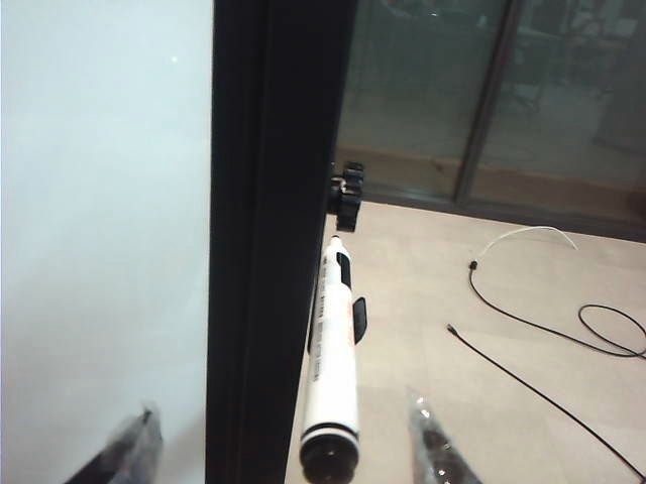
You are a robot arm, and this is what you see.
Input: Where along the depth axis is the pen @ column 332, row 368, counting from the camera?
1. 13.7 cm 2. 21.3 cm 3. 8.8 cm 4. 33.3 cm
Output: 1.
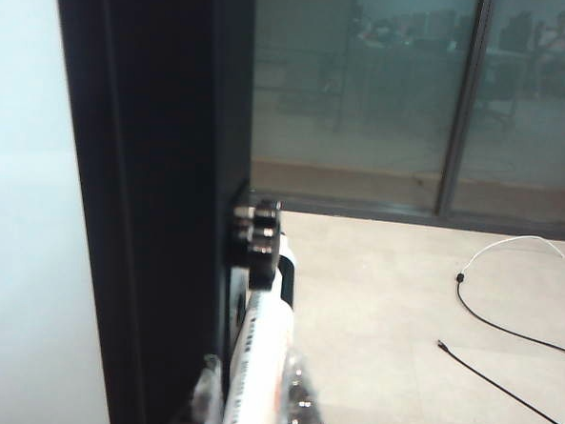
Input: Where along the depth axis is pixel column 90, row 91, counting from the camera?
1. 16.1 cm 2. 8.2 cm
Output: 2.
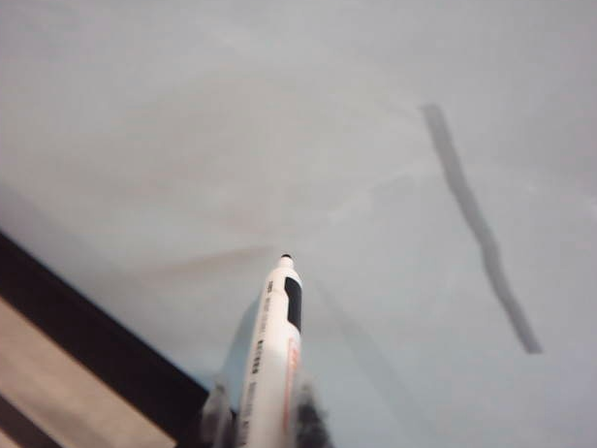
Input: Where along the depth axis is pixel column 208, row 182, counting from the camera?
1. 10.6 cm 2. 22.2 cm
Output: 2.
